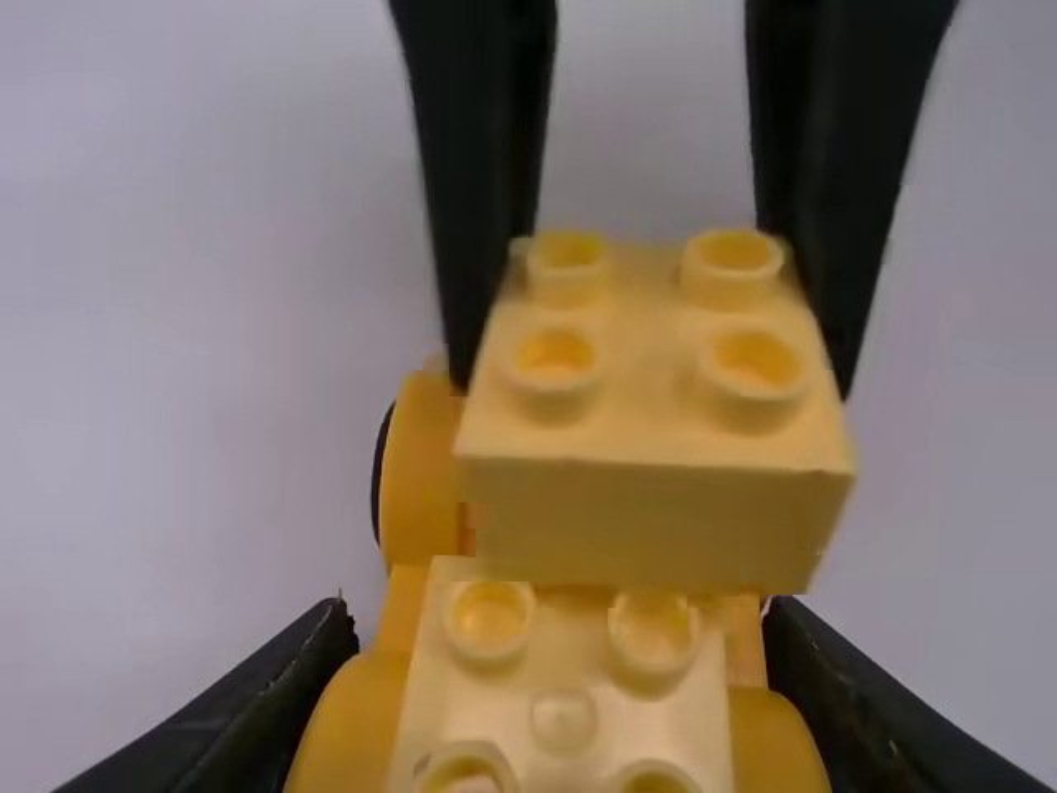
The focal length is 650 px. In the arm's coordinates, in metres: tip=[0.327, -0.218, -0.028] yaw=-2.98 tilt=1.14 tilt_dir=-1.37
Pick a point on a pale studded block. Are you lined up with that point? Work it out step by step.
Pale studded block: at (562, 719)
Where the gripper would land if lowered straight down: (546, 636)
Error right in the picture ≈ 0.004 m
Error up in the picture ≈ -0.018 m
Picture right, in the arm's axes = (cos(yaw), sin(yaw)) = (cos(-2.98), sin(-2.98)) = (-0.987, -0.161)
Picture up, in the arm's axes = (-sin(yaw), cos(yaw)) = (0.161, -0.987)
Move = error right × picture right + error up × picture up = 0.004 × (-0.987, -0.161) + (-0.018) × (0.161, -0.987) = (-0.007, 0.017) m
New position = tip + move = (0.327, -0.218) + (-0.007, 0.017) = (0.320, -0.201) m
Distance to move = √((-0.007)² + 0.017²) = 0.018 m
Lined up (within 0.02 m)? 0.018 < 0.02, so yes
